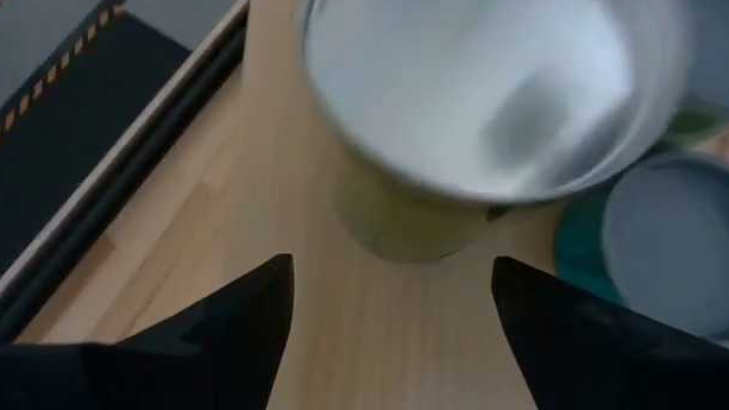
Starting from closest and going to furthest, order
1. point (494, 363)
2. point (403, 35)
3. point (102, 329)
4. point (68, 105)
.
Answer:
point (403, 35) < point (494, 363) < point (102, 329) < point (68, 105)

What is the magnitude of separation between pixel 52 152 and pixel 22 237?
0.891ft

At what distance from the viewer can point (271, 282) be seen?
85mm

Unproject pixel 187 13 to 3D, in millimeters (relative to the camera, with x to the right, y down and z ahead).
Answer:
(-618, -668, 1345)

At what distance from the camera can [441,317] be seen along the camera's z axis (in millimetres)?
150

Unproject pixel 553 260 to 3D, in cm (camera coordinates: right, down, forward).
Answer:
(7.7, 2.3, 15.5)

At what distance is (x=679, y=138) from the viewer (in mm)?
127

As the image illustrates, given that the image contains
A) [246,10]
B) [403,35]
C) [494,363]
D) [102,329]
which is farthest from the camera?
[246,10]

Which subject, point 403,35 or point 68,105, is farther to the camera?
point 68,105

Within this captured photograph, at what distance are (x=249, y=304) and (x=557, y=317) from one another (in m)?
0.06

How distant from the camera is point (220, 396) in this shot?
2.43 inches

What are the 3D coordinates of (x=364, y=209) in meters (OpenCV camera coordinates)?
(0.000, 0.002, 0.160)

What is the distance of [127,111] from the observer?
124.3 cm

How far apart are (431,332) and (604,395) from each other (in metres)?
0.09

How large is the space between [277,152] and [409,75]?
109 mm

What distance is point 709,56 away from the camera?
0.386ft

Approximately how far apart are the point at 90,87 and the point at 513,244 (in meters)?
1.52

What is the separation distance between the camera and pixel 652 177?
13.6cm

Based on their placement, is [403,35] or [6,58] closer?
[403,35]

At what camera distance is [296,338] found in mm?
148

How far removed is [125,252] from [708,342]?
0.34 meters

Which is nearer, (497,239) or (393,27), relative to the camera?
(393,27)

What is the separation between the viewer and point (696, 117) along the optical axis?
0.381 ft
